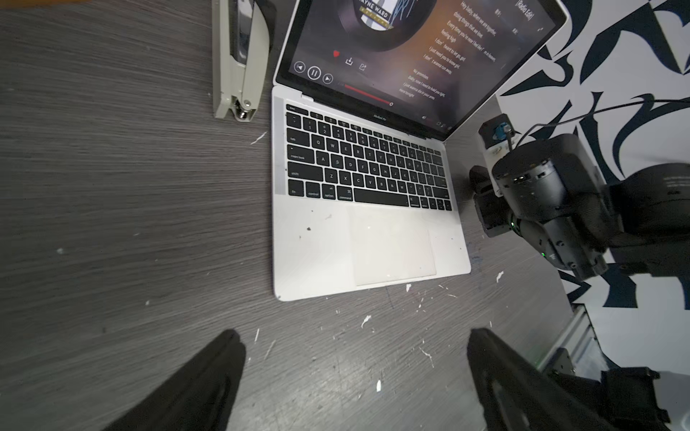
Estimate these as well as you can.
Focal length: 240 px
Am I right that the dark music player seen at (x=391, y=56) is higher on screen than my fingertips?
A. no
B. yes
B
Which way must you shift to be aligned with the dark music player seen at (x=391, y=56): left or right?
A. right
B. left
A
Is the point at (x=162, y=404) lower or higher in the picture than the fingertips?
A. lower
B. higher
A
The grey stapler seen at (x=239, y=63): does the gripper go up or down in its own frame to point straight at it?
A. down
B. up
B
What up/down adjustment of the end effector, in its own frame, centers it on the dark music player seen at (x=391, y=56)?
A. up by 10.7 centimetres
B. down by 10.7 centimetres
A
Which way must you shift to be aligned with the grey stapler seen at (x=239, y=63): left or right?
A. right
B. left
B
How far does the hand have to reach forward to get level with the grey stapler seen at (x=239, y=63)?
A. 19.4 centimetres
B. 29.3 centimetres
A
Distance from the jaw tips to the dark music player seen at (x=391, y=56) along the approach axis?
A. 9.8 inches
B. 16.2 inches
A
